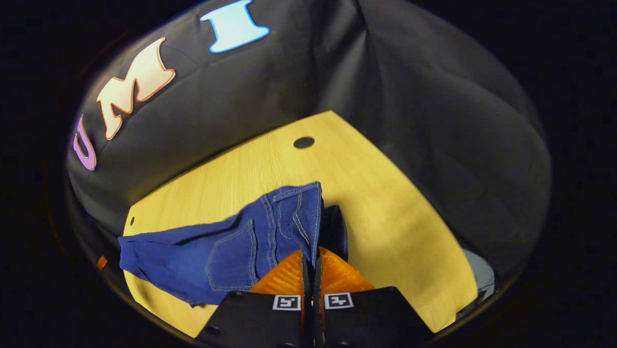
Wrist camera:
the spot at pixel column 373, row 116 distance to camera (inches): 23
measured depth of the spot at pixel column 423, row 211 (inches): 8
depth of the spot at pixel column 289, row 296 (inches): 2
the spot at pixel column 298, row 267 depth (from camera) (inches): 4
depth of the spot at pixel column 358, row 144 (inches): 15
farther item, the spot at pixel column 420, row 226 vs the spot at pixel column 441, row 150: spot at pixel column 441, row 150
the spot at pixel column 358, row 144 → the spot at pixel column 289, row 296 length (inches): 15
